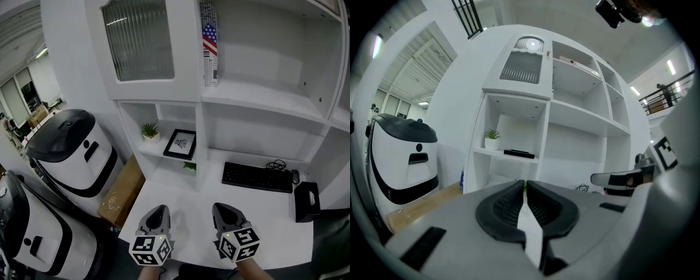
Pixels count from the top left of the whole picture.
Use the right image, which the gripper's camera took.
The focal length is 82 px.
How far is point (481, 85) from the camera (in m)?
0.659
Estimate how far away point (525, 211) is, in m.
0.292
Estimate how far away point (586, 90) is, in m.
0.511
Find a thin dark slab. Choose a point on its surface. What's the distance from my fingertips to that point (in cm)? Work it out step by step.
Where the fingertips would meet: pixel (530, 177), depth ≈ 11.0 cm
Thin dark slab: pixel (518, 155), depth ≈ 29.4 cm
Ahead = object depth − fingertip depth = 29.4 − 11.0 = 18.4 cm
Right of the fingertips ≈ -2.9 cm
Down from the fingertips ≈ 0.2 cm
Straight-line distance = √(ahead² + right² + down²) = √(18.4² + (-2.9)² + 0.2²) = 18.6 cm
